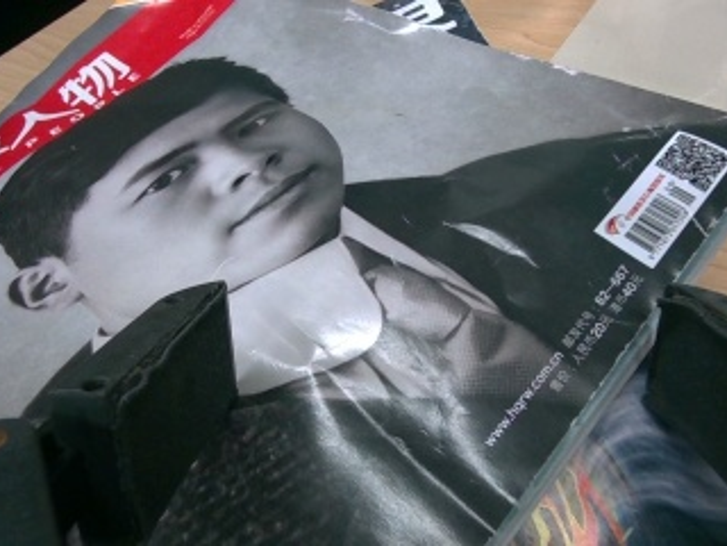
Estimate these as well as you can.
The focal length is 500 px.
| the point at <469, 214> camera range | 10.3 centimeters. |
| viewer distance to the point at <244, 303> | 10.7 centimeters. |
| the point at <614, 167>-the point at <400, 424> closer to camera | The point at <400, 424>. |
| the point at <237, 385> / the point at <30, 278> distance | 9.4 centimeters. |
